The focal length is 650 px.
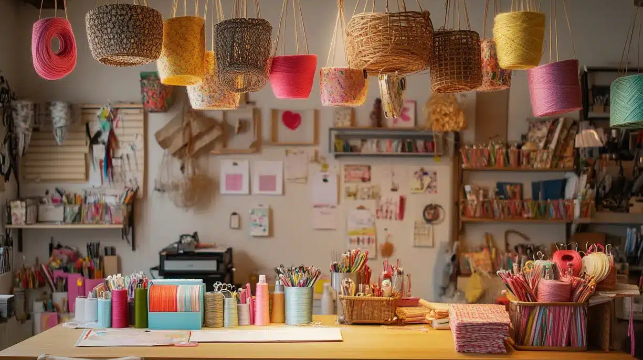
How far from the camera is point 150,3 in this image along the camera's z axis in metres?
5.48

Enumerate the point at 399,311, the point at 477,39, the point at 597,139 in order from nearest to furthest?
the point at 477,39, the point at 399,311, the point at 597,139

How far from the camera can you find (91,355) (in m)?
2.82

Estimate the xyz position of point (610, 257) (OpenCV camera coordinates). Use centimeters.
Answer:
(135, 36, 306)

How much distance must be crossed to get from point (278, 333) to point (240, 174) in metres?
2.47

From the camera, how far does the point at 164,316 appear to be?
127 inches

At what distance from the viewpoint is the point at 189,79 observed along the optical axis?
2957 mm

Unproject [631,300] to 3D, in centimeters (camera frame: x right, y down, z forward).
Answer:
(142, 55, 299)

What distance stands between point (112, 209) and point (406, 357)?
10.7 feet

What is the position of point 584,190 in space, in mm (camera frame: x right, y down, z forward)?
(2054, 82, 5107)

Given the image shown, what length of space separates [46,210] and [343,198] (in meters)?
2.45

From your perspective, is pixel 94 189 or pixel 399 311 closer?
pixel 399 311

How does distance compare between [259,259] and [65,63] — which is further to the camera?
[259,259]

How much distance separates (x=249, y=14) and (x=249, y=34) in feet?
9.36

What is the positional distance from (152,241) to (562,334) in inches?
140

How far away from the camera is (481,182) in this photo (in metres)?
5.47

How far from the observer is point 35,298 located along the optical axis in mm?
5373

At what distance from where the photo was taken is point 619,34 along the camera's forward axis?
17.8ft

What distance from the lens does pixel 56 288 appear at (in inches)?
208

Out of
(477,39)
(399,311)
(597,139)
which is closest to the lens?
(477,39)

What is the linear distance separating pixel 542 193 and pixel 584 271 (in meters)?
2.37

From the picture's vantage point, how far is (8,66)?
5246 mm
